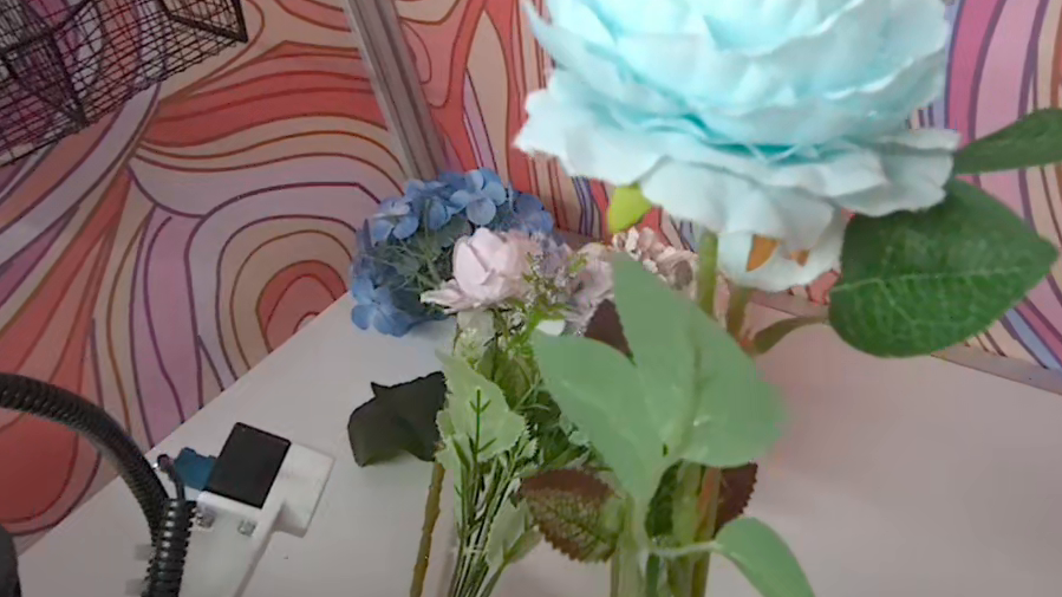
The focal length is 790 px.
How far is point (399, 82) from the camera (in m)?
0.84
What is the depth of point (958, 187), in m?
0.14
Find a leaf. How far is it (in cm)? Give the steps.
Pixel: (938, 268)
Opposite edges: (831, 308), (1033, 232)
Size in the image = √((1033 − 831)² + (308 − 232)²) = 216 px
Physical size ≈ 3.5 cm
Distance from the camera = focal length × physical size ÷ size in the image = 790 × 3.5 ÷ 216 = 12.8 cm
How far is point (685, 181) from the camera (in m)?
0.12
